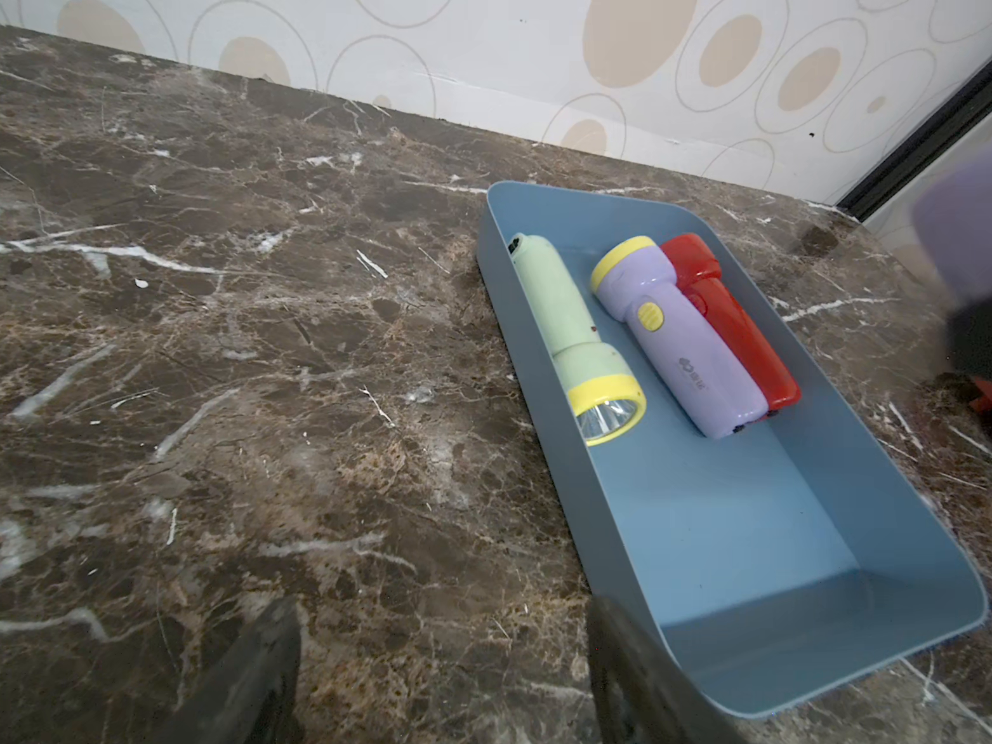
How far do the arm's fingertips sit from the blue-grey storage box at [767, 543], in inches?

8.5 inches

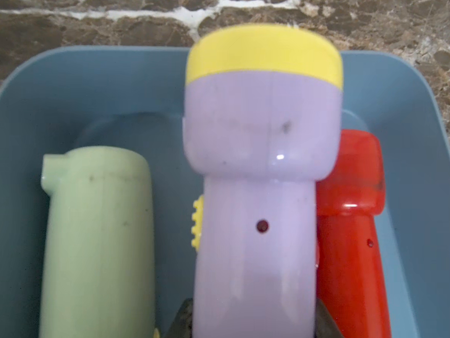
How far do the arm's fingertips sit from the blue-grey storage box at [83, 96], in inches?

4.4 inches

